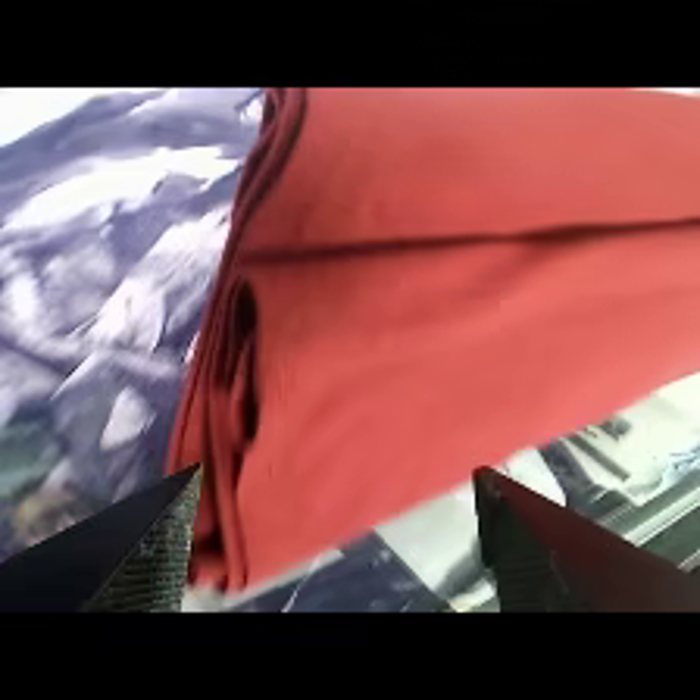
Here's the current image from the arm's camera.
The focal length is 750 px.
(1) how far the spot at <182, 204> from the spot at <185, 389>
Measure in inches.
Solution: 2.5
(2) Does the camera see the spot at <251, 104> from a shorter distance than the spot at <129, 470>? True or false?
Solution: true
(3) Which sits in front relative to the camera, the spot at <117, 451> or the spot at <145, 273>?
Solution: spot at <145, 273>
(4) For this image, determine the depth of the spot at <182, 204>. Measure in inches.
Solution: 7.3
(5) How far off is the spot at <185, 389> from whoever took this picture? Measure in inches.
Solution: 8.9
(6) Estimate how far the spot at <117, 451> lies from the spot at <251, 104> in the physical scene. Measure in inches.
Solution: 4.3
(7) If I'm looking through this camera, how far away is the spot at <260, 248>? Measure in inches.
Solution: 8.2
(8) Compute the norm of the vector from the spot at <260, 248> to the spot at <129, 470>. Measure in inches.
Solution: 3.2
